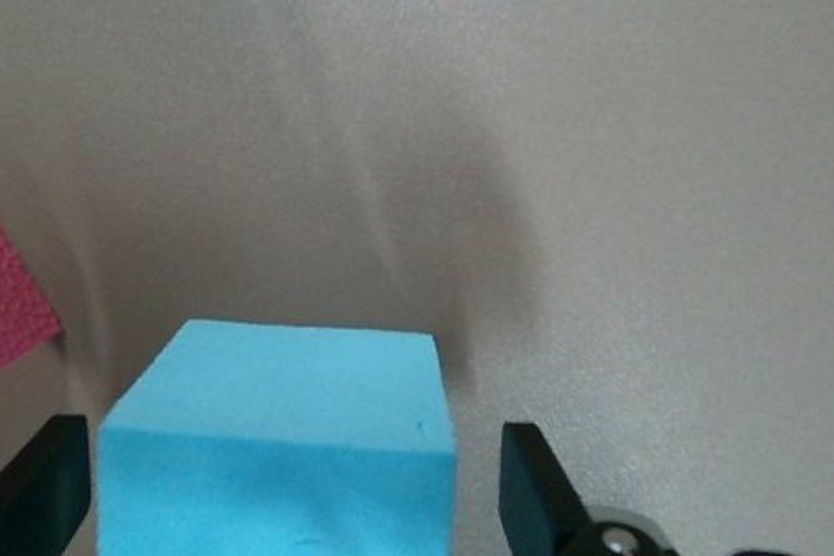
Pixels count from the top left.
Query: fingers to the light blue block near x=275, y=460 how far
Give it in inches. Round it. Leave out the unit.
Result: 2
